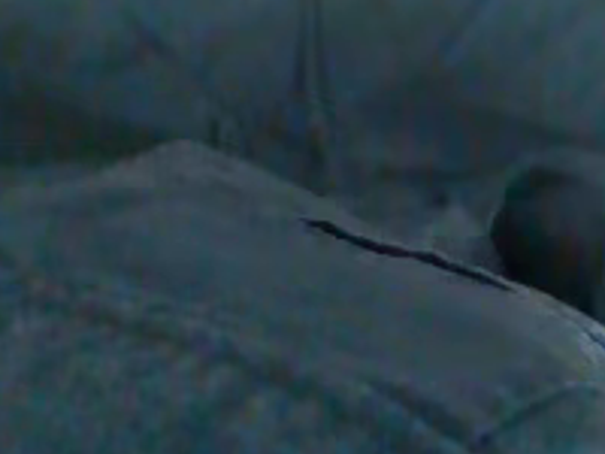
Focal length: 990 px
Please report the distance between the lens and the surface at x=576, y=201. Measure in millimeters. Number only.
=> 409
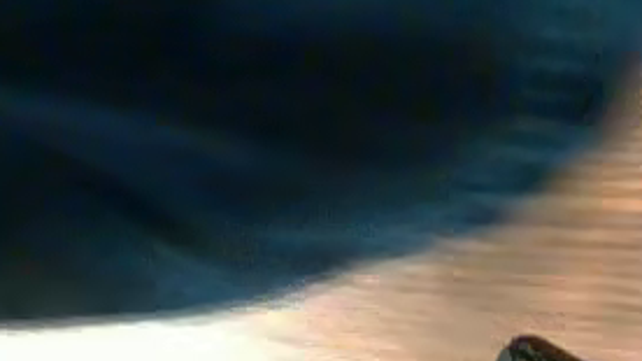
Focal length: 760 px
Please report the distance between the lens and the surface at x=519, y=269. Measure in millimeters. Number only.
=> 111
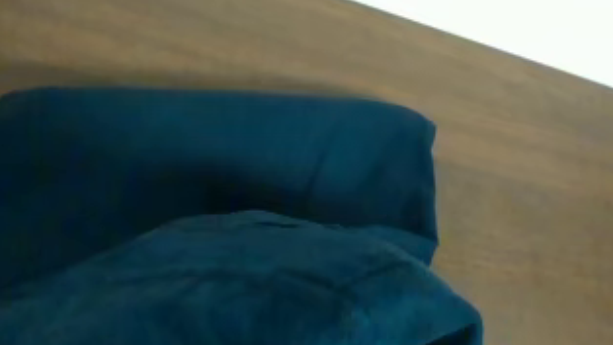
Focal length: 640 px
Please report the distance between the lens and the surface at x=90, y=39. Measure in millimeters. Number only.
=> 471
